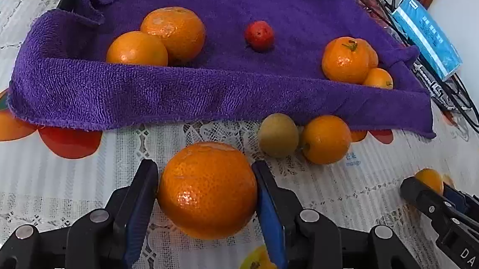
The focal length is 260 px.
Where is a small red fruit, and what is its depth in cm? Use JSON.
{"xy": [260, 35], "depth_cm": 19.2}
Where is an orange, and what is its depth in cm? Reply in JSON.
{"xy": [208, 183], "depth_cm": 9.2}
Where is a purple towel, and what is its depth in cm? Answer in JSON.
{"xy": [61, 83], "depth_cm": 10.9}
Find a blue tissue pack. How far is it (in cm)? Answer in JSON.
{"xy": [414, 20], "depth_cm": 32.6}
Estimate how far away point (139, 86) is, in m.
0.119
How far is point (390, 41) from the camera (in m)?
0.242
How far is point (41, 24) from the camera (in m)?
0.119
